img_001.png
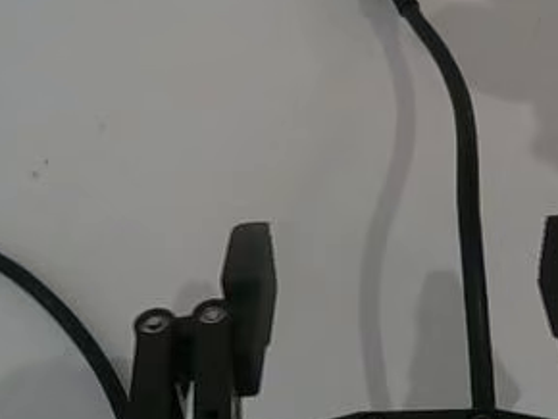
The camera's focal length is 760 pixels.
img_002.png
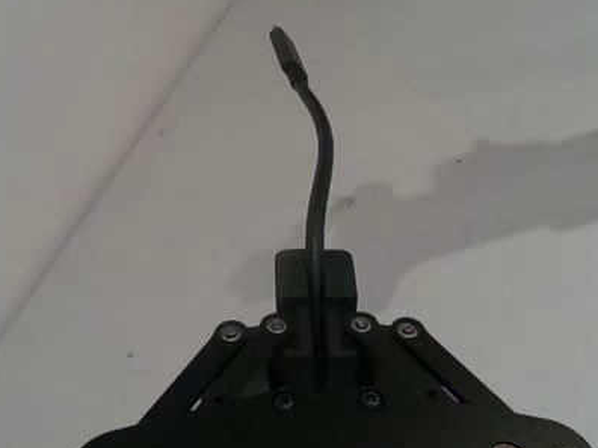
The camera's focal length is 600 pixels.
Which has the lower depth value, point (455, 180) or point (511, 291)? point (511, 291)
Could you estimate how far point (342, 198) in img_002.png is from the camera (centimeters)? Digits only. 43.5
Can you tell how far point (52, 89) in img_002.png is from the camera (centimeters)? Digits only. 59.1
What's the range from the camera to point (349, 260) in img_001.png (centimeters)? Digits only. 20.8
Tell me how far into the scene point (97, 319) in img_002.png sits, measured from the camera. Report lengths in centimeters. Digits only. 43.8
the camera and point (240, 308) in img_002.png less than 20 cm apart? No.
